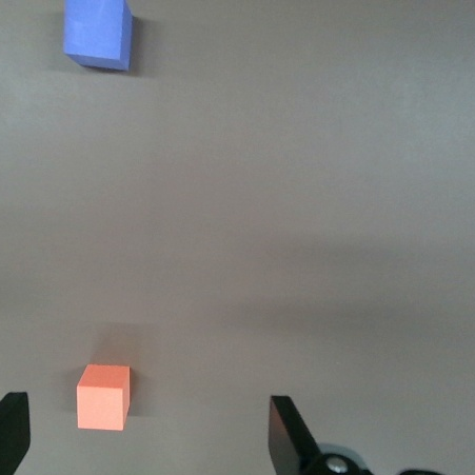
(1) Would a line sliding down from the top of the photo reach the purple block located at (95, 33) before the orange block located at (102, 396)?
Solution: yes
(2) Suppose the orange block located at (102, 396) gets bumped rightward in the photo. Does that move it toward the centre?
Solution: yes
